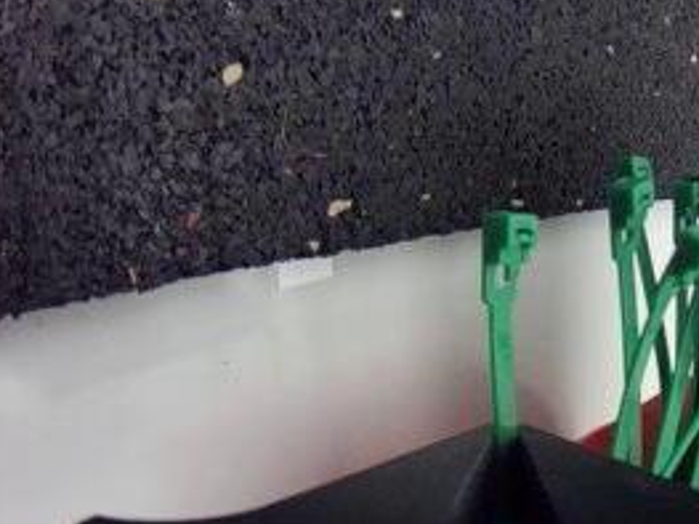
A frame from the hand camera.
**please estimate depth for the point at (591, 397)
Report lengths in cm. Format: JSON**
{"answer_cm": 21.6}

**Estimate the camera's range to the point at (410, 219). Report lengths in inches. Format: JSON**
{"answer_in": 5.7}

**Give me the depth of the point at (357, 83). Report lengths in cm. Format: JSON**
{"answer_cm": 13.2}

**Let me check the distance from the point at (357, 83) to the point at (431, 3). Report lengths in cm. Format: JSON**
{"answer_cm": 3.0}

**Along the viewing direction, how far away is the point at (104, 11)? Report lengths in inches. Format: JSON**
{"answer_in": 4.0}

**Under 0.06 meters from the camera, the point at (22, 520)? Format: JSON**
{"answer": false}

